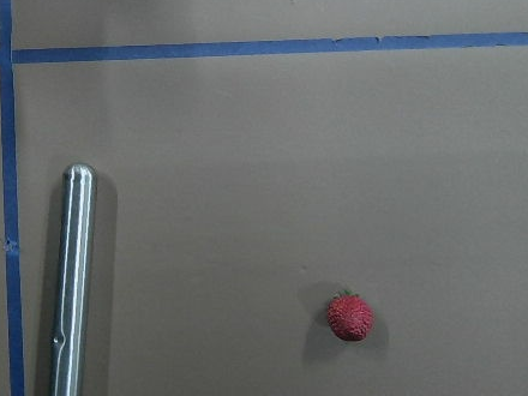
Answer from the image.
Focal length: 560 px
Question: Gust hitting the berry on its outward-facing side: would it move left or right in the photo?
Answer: Left

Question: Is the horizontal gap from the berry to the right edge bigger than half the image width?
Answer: No

